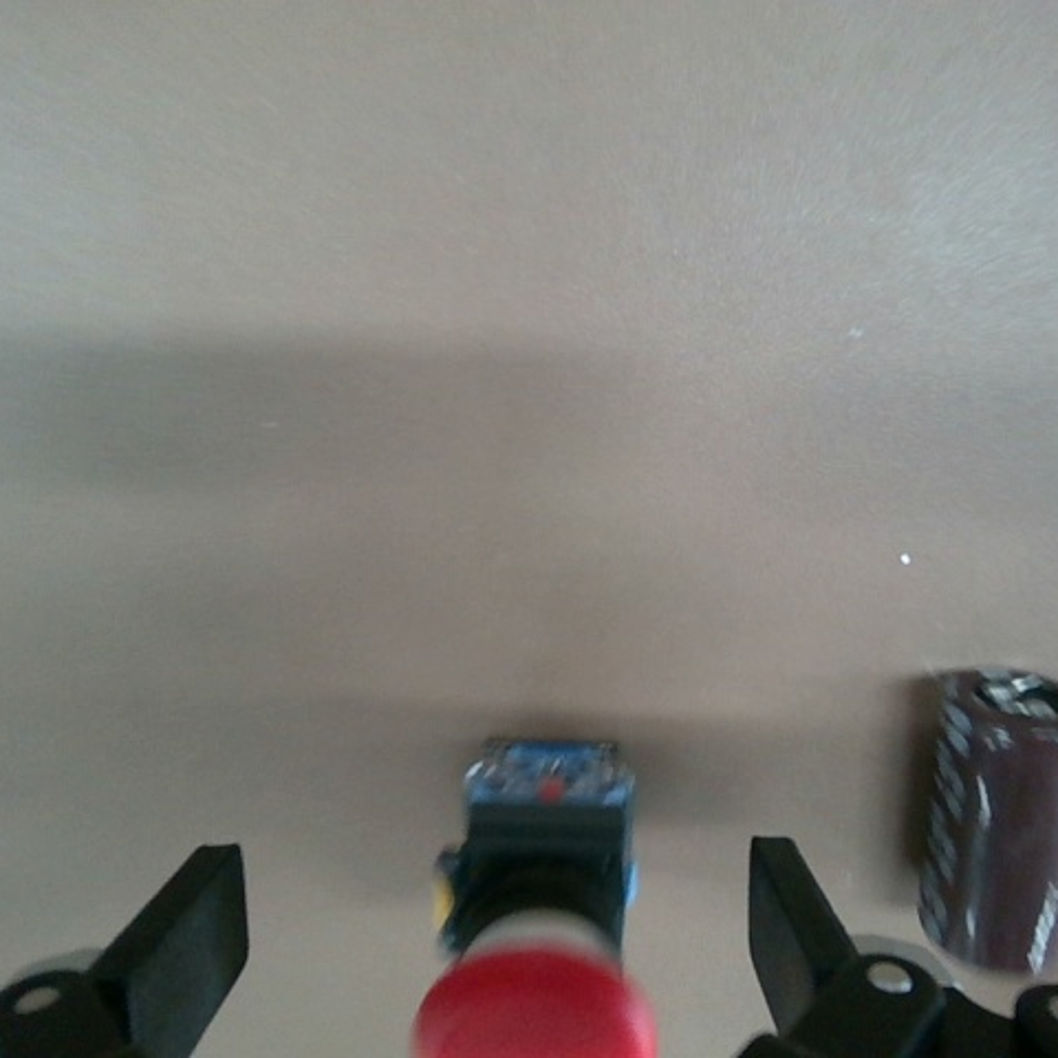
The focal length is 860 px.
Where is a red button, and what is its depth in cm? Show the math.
Position in the image: (521, 1001)
Edges: (424, 1002), (646, 1002)
Size in pixels = 646 - 424 = 222 px
Real size ≈ 3.5 cm
Depth = focal length × real size / size in pixels = 860 × 3.5 / 222 = 13.6 cm
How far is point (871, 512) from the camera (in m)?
0.19
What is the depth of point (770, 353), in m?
0.18
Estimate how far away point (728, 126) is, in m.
0.17
